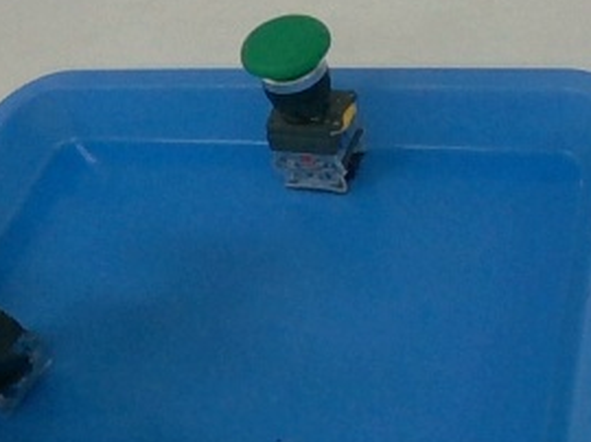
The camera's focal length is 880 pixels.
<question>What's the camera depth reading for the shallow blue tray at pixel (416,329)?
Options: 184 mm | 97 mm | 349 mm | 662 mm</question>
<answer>349 mm</answer>
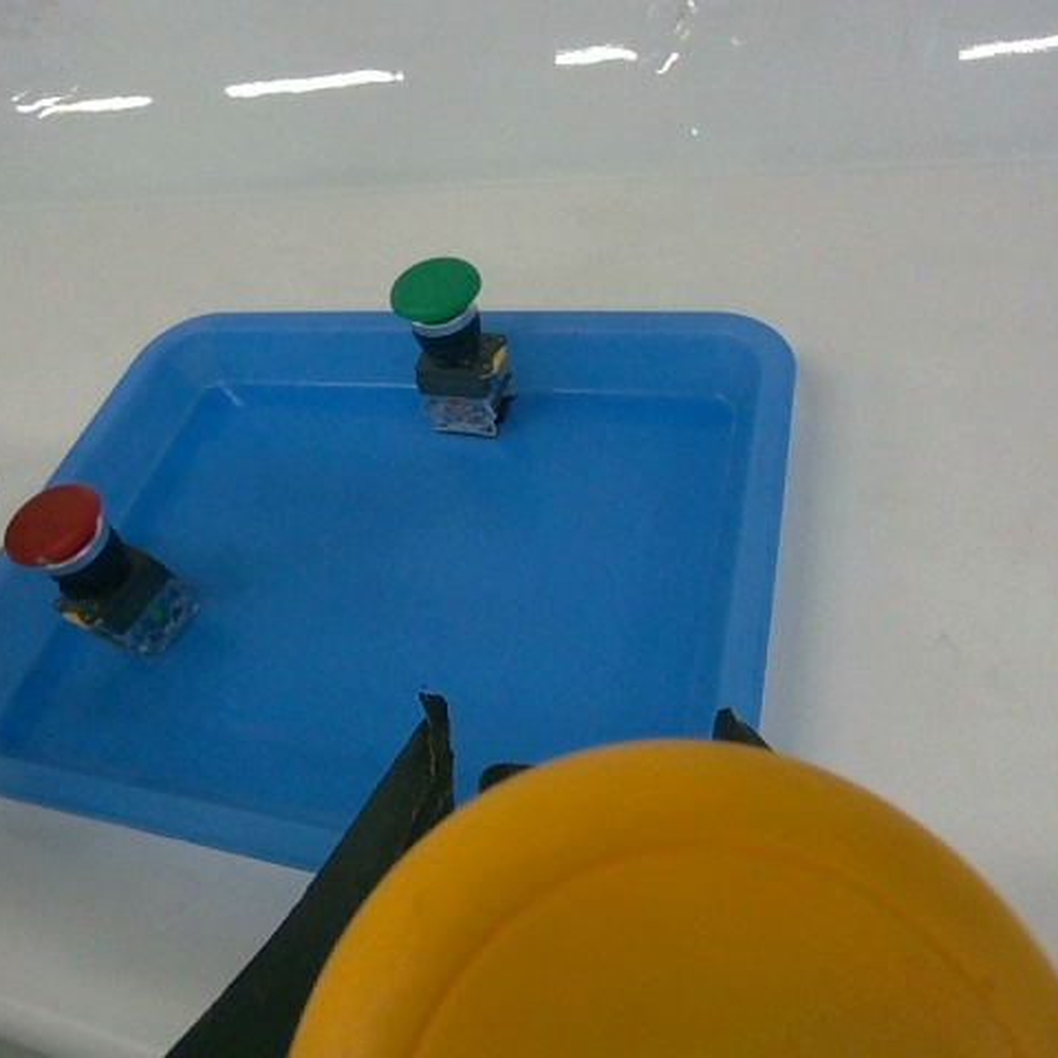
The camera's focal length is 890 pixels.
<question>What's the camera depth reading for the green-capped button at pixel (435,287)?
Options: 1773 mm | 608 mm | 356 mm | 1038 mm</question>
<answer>356 mm</answer>
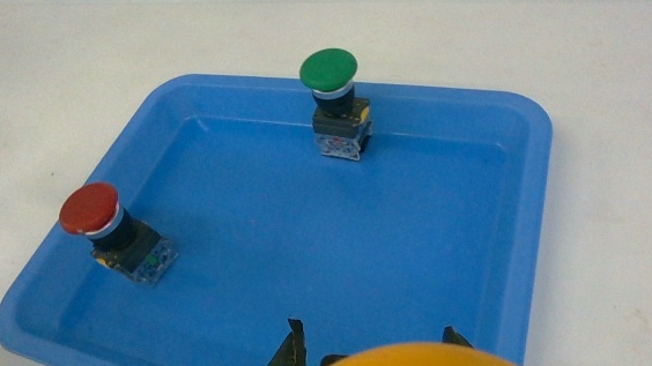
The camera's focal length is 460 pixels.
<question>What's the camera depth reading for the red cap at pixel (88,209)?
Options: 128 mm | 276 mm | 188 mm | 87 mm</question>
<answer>276 mm</answer>
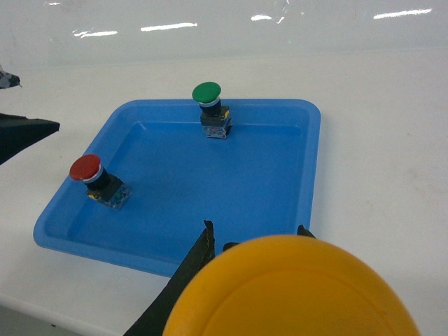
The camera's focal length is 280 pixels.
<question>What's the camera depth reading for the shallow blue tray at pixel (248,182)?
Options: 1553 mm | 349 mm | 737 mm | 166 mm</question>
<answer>349 mm</answer>
